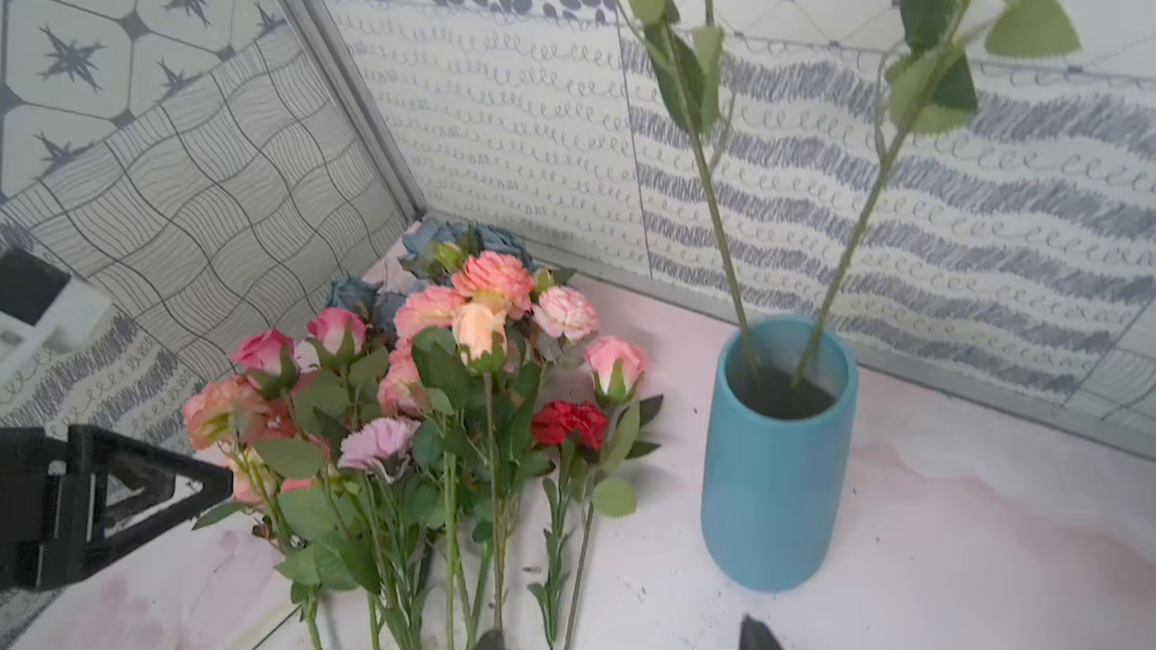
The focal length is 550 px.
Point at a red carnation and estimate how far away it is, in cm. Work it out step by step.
Position in the image: (569, 425)
Edges: (532, 419), (606, 428)
Apparent size = √((606 − 532)² + (428 − 419)²) = 75 px
Actual size ≈ 6.4 cm
Depth = focal length × actual size ÷ apparent size = 550 × 6.4 ÷ 75 = 46.9 cm
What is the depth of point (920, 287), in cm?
47.6
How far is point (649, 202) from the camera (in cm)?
56.9
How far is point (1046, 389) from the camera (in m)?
0.48
